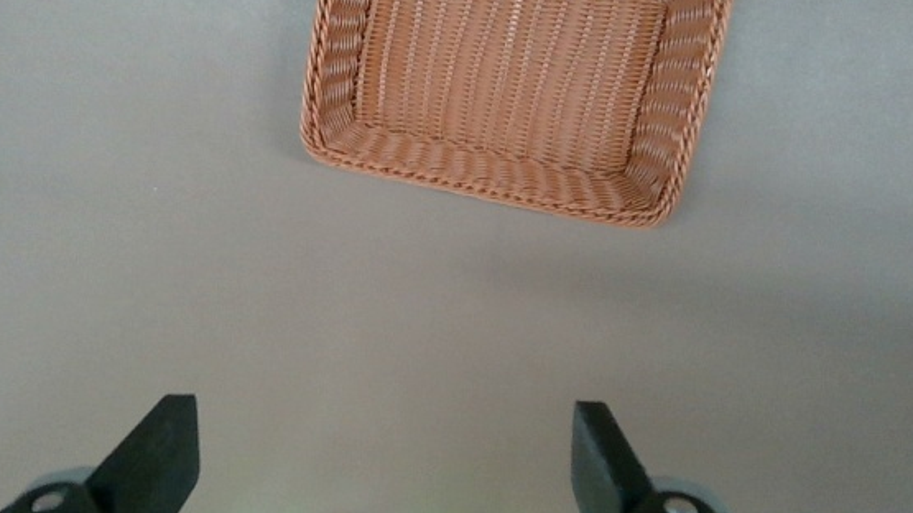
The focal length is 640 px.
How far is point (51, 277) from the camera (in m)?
0.672
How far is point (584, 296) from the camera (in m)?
0.655
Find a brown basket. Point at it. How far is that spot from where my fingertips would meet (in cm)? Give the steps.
Where the fingertips would meet: at (386, 435), depth ≈ 16.4 cm
Brown basket: at (510, 55), depth ≈ 60.7 cm
Forward = object depth − fingertip depth = 60.7 − 16.4 = 44.3 cm
Right of the fingertips ≈ 9.1 cm
Down from the fingertips ≈ -19.5 cm
Straight-line distance = √(forward² + right² + down²) = √(44.3² + 9.1² + (-19.5)²) = 49.2 cm
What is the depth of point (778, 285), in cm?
64.6
